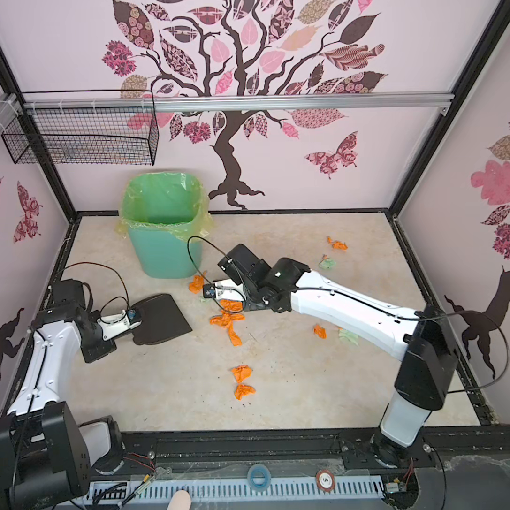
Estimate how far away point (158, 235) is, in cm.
86.5
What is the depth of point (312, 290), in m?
0.54
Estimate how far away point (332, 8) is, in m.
0.79
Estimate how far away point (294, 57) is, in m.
0.87
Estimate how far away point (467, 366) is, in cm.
93.3
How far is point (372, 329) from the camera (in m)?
0.49
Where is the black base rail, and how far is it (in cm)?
(153, 460), 74.5 cm
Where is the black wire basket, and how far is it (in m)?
(128, 136), 0.819 m
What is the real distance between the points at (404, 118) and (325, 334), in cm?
68.6
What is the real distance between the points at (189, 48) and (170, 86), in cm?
11.3
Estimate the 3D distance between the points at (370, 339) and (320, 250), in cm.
64.8
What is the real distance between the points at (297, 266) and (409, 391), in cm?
24.2
